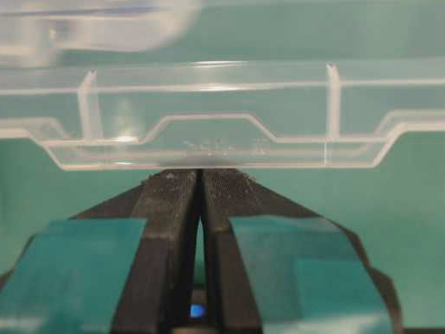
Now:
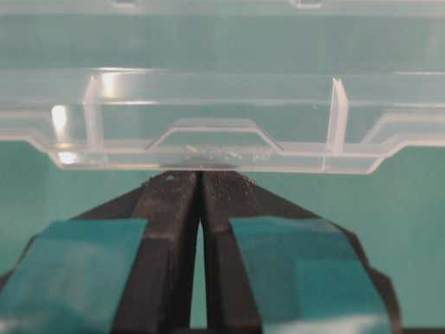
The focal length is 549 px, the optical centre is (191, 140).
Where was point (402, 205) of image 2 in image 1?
out of view
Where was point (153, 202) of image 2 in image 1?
on the gripper
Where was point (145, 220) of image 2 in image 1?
on the gripper
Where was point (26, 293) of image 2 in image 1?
on the gripper
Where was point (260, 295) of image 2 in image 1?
on the gripper
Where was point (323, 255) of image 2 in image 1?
on the gripper
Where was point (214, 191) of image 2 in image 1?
on the gripper
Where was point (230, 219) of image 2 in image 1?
on the gripper
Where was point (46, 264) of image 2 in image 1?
on the gripper
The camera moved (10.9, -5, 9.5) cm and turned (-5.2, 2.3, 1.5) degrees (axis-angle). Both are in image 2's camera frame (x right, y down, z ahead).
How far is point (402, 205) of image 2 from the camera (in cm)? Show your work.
Match in image 1: out of view, so can't triangulate
Depth by eye ≈ 31.9 cm
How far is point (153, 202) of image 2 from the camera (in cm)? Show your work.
Match in image 1: it moves with the camera, so can't triangulate
Depth by eye ≈ 10.3 cm
